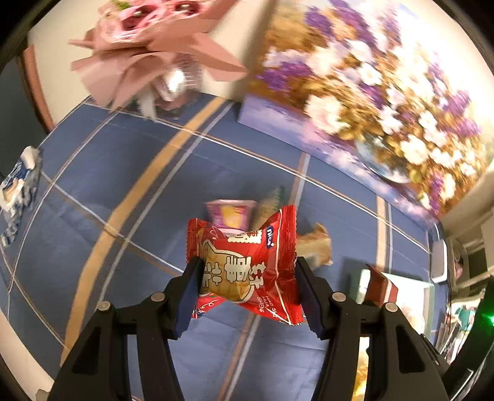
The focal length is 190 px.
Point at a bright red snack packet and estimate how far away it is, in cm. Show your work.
Position in the image: (249, 267)
Opposite edges: (204, 271), (294, 265)
Span in the image = √((294 − 204)² + (271 − 265)²) = 90 px
Actual span ≈ 4.9 cm
Depth = focal length × actual span ÷ span in the image = 190 × 4.9 ÷ 90 = 10.3 cm
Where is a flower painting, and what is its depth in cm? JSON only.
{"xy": [362, 89], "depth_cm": 23.0}
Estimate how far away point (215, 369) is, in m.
0.175
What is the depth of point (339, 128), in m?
0.303
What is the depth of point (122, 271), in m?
0.206
